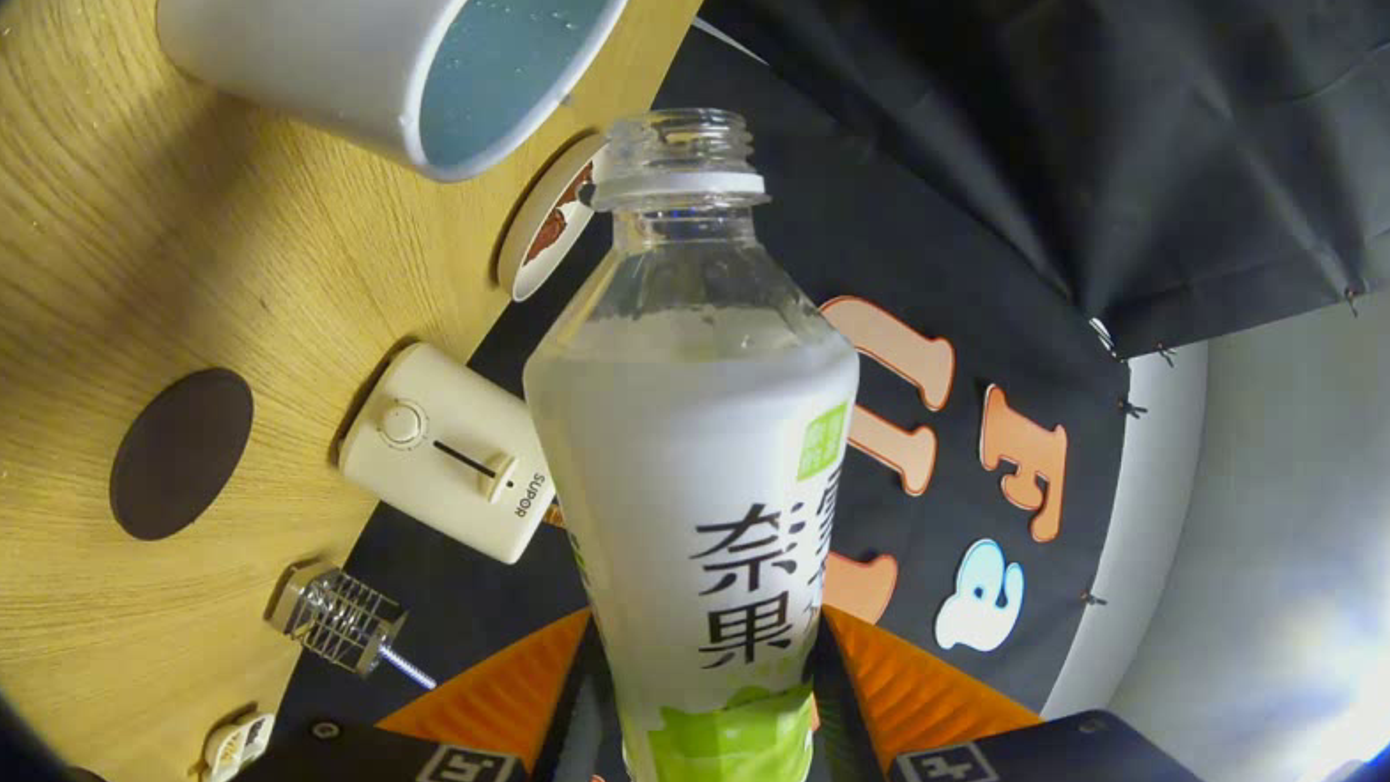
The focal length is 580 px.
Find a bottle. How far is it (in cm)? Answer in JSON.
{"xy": [694, 363], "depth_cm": 8.0}
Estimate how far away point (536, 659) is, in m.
0.108
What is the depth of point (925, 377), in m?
0.865
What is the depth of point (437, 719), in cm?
8.0
